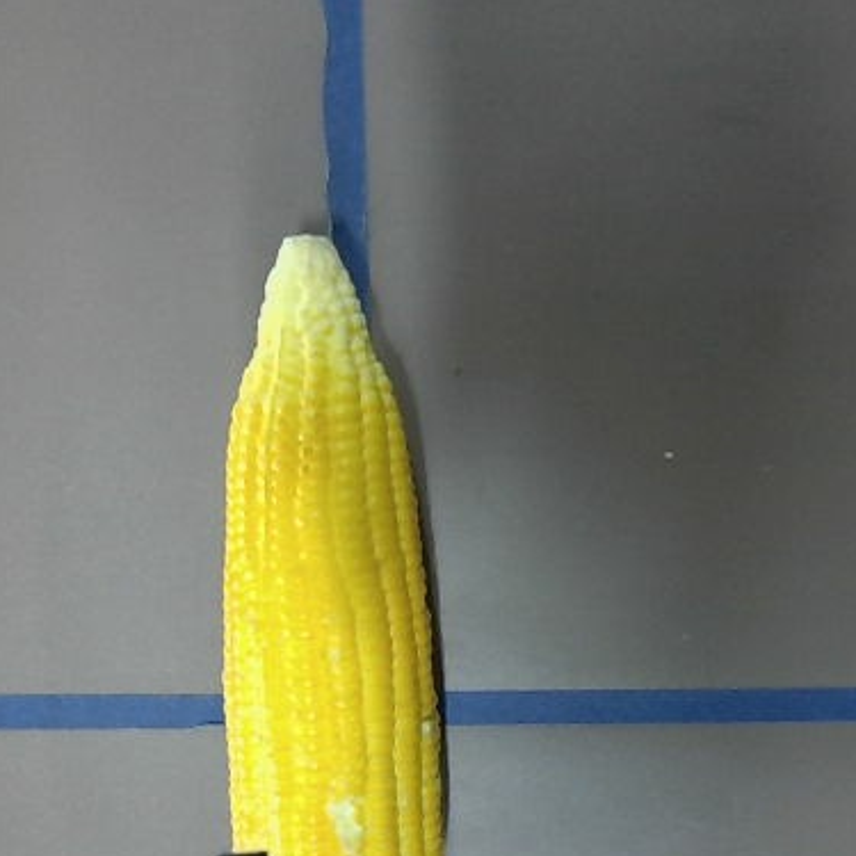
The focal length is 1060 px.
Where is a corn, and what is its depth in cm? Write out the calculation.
Location: (329, 647)
Edge pixels: (227, 627), (427, 615)
Apparent size = sqrt((427 - 227)^2 + (627 - 615)^2) = 200 px
Physical size: about 4.6 cm
Depth = focal length * physical size / apparent size = 1060 * 4.6 / 200 = 24.4 cm
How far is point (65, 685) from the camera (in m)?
0.288
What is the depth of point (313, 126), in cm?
26.1
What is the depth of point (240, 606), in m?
0.241
